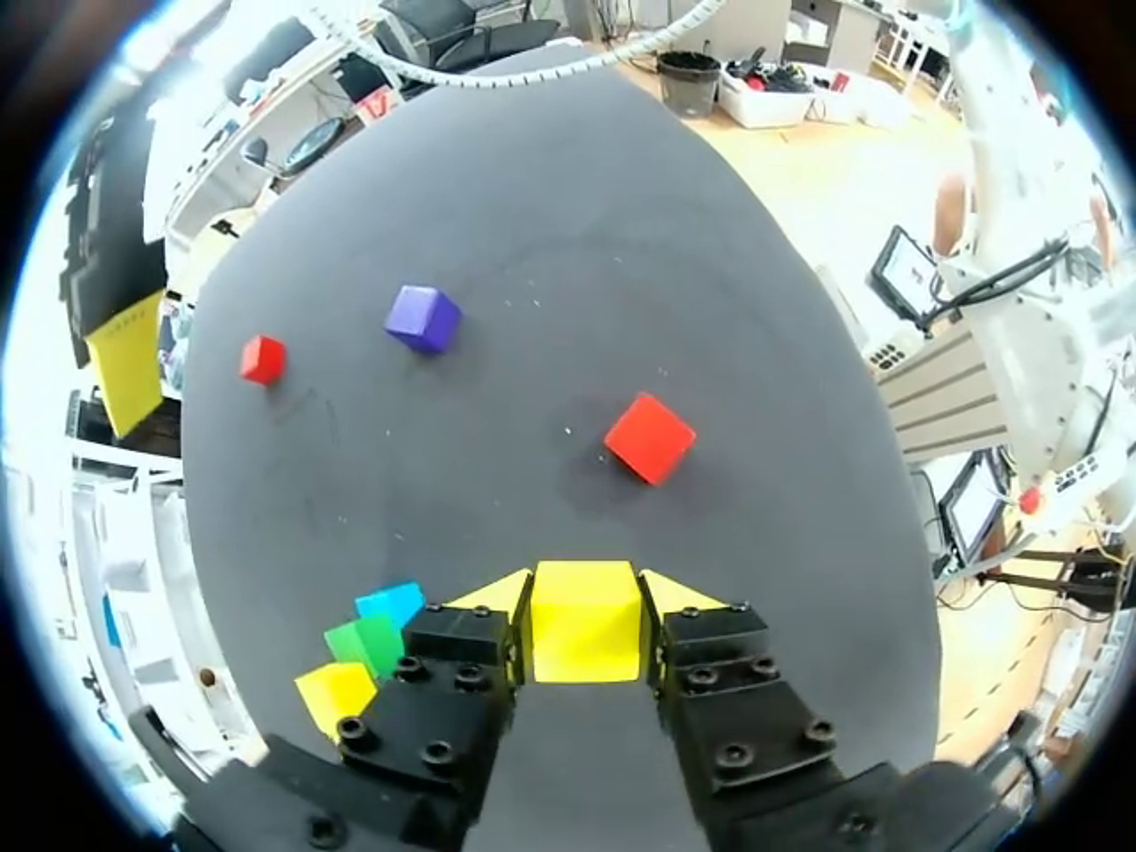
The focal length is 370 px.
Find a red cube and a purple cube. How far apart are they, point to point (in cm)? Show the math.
Red cube: at (652, 439), depth ≈ 16.2 cm
Purple cube: at (423, 318), depth ≈ 19.0 cm
Offset across the image ≈ 13.8 cm
Depth offset = 19.0 − 16.2 = 2.8 cm
Distance = √(offset across the image² + depth offset²) = √(13.8² + 2.8²) = 14.1 cm
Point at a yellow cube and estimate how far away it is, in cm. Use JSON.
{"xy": [586, 602], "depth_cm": 9.3}
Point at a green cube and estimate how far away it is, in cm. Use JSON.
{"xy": [368, 639], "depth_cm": 14.3}
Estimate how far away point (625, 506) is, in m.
0.19
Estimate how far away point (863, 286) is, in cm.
79.8
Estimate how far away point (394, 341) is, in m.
0.23
